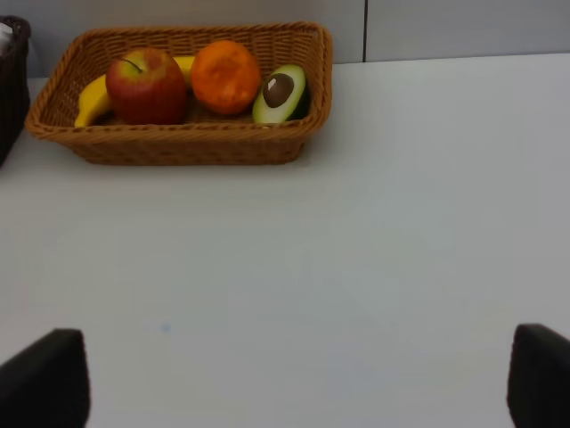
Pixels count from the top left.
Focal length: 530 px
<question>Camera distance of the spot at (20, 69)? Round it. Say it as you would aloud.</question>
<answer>Fifty-seven centimetres</answer>
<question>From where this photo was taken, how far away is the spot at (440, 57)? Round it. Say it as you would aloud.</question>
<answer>Sixty-five centimetres</answer>
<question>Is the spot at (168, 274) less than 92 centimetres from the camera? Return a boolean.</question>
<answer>True</answer>
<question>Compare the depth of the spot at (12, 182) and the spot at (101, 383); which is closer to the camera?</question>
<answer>The spot at (101, 383)</answer>
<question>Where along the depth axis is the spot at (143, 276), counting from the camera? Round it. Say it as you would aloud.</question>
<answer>Forty-seven centimetres</answer>
